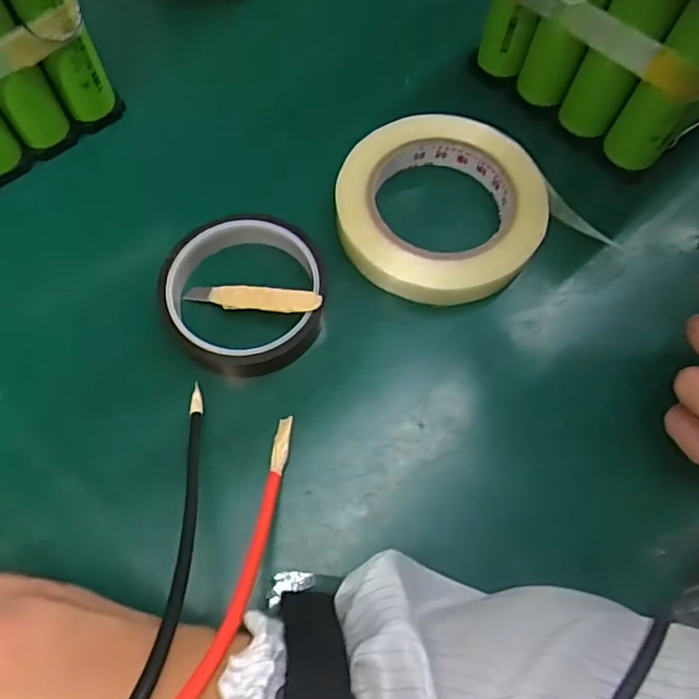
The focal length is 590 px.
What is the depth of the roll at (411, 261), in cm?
34.0
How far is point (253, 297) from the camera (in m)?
0.322
